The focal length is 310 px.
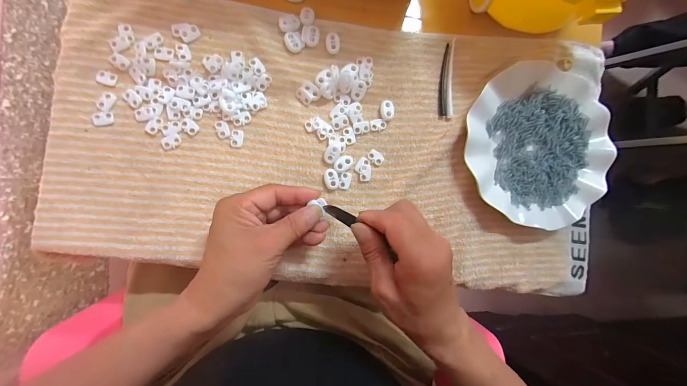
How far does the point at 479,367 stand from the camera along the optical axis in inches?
10.62

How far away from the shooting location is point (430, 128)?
0.350 metres

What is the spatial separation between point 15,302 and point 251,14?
88.2 cm

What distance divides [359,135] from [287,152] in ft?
0.268

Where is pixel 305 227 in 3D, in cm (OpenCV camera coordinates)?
(-3.4, 3.1, 27.3)

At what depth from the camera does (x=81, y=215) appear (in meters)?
0.294

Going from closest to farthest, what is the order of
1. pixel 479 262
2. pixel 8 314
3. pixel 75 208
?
pixel 75 208 → pixel 479 262 → pixel 8 314

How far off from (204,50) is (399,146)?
0.756 feet

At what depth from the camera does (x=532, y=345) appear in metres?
0.711

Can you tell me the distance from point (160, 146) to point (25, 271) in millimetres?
722

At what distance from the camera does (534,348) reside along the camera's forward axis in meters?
0.708

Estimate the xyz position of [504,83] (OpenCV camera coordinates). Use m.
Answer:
(0.184, -0.125, 0.349)

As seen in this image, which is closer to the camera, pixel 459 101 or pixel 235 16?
pixel 235 16

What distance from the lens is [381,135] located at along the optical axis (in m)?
0.342

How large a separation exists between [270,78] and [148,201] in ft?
0.579

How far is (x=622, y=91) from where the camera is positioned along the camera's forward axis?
996 mm

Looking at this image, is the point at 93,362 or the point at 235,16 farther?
the point at 235,16

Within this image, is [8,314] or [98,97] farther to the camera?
[8,314]

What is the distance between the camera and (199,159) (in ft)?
1.024

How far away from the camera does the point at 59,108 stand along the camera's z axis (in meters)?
0.293

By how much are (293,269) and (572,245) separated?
33.9 centimetres

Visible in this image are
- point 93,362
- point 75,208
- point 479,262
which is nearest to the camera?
point 93,362

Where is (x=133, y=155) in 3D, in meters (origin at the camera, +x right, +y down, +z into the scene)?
(-0.209, -0.038, 0.304)
